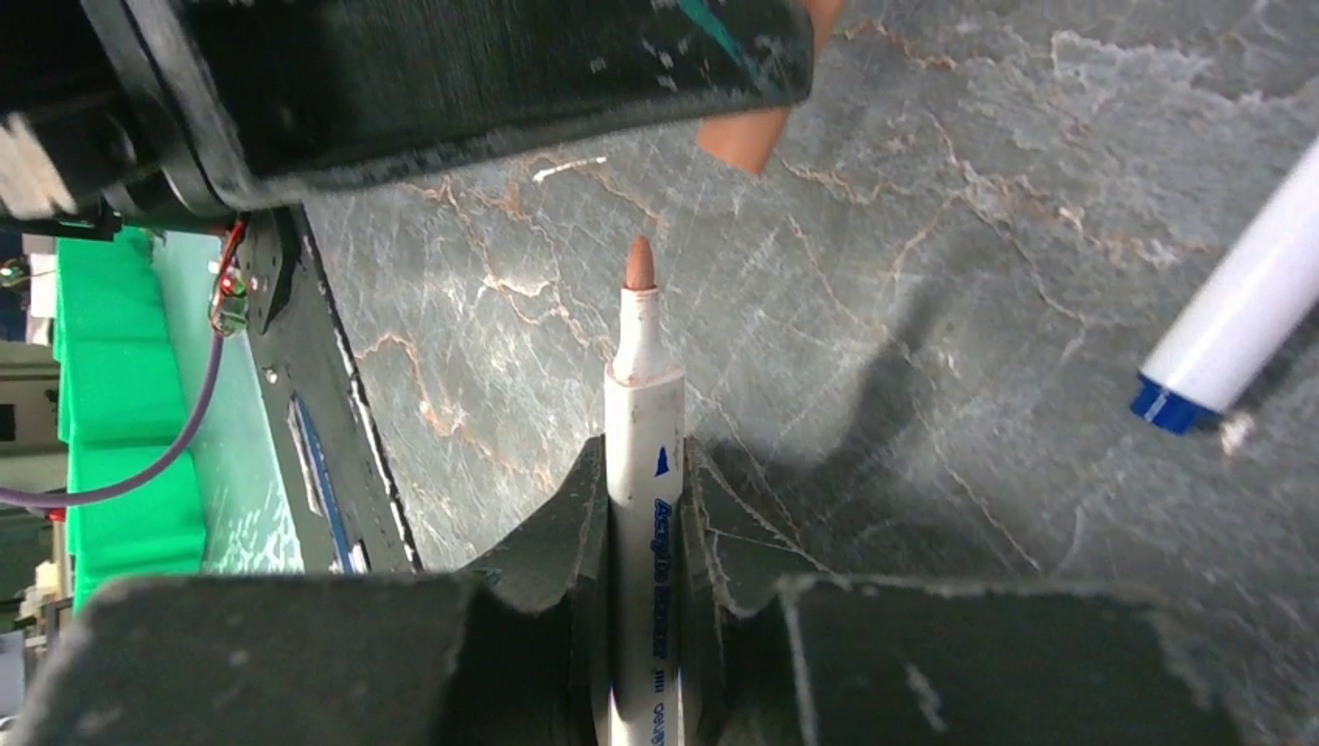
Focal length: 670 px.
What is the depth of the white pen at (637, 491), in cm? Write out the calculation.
Actual size ≈ 1.2 cm
Edge pixels: (608, 491), (682, 491)
Apparent size = 682 − 608 = 74 px
Distance = focal length × actual size / apparent size = 670 × 1.2 / 74 = 10.9 cm
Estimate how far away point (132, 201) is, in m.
0.079
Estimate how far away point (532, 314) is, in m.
0.200
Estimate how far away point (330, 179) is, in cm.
8.7
